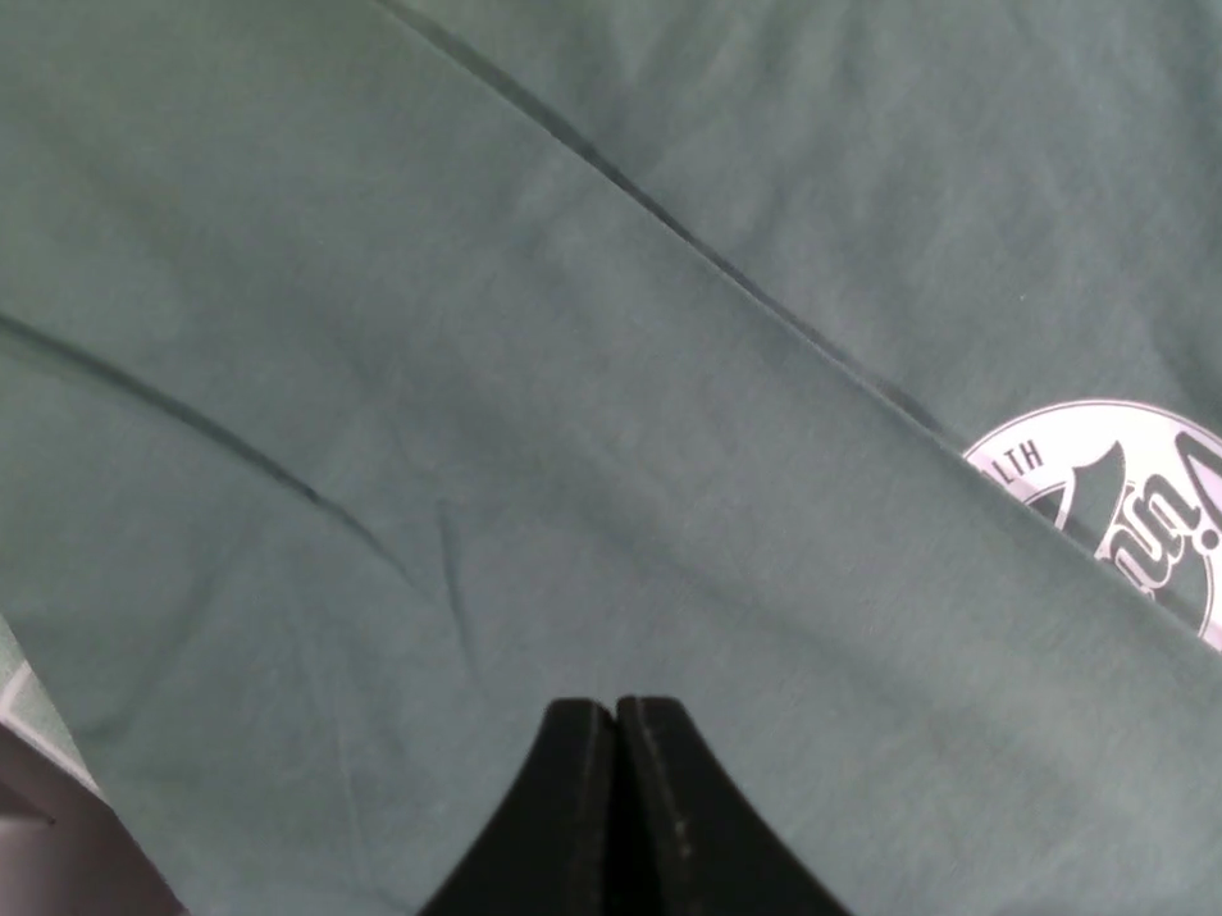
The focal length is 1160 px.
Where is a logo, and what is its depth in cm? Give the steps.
Pixel: (1145, 488)
Edge pixels: (1116, 568), (1215, 437)
Size in the image = √((1215 - 1116)² + (568 - 437)²) = 164 px
Physical size ≈ 3.5 cm
Distance from the camera = focal length × physical size / size in the image = 1160 × 3.5 / 164 = 24.8 cm
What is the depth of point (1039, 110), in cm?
25.4
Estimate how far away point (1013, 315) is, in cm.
25.6
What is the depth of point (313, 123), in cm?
26.1
